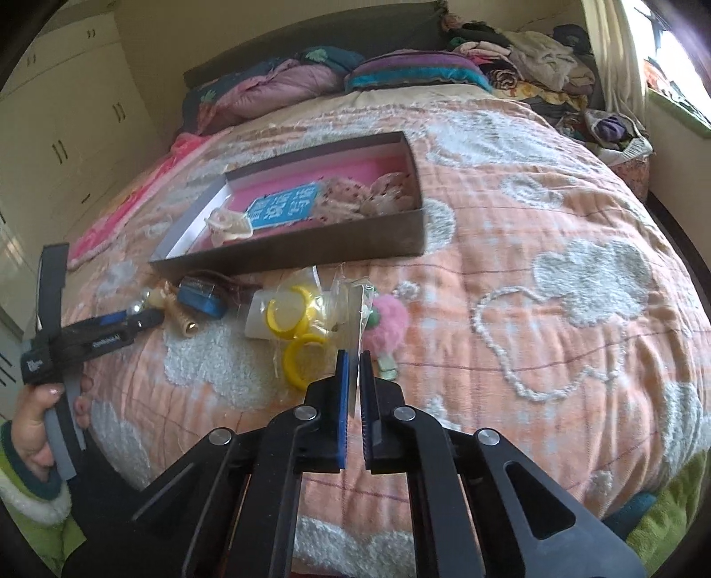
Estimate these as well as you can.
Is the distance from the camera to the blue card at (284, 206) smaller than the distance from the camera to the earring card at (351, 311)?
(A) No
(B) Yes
A
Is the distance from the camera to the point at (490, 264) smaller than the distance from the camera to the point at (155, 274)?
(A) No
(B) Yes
B
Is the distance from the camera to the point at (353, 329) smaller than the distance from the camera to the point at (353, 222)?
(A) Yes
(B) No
A
